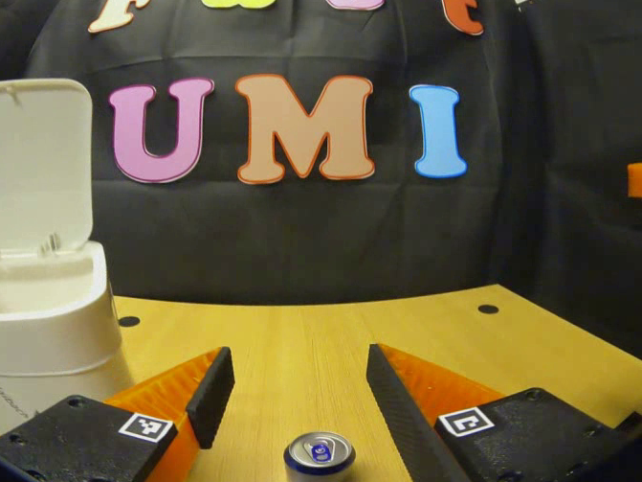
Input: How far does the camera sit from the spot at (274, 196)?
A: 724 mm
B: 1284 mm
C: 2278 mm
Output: A
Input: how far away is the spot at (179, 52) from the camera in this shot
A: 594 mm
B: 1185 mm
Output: A
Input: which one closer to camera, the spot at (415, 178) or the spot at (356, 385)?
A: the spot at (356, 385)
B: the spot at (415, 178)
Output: A
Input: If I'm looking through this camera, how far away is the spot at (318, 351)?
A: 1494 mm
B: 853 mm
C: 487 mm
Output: C
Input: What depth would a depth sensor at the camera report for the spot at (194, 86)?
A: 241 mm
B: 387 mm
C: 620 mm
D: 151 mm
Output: C
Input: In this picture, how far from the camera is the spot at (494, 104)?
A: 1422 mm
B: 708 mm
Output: B
